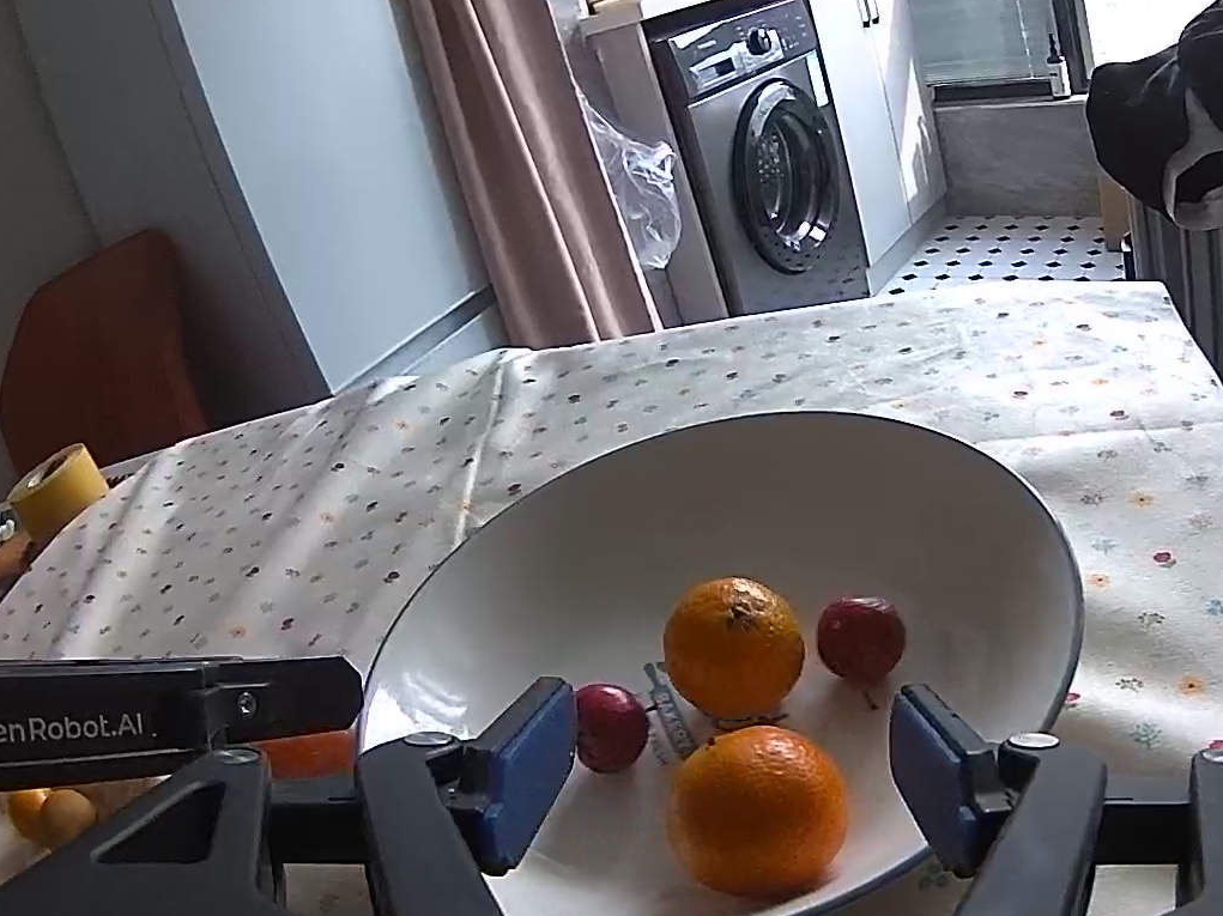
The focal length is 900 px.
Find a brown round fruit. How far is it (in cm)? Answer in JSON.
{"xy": [859, 632], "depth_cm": 24.0}
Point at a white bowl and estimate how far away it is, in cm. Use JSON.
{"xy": [825, 508], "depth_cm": 30.4}
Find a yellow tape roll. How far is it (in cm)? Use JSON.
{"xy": [67, 480], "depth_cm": 53.3}
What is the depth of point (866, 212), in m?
2.22
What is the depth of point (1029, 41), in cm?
237.8
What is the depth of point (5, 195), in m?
1.03
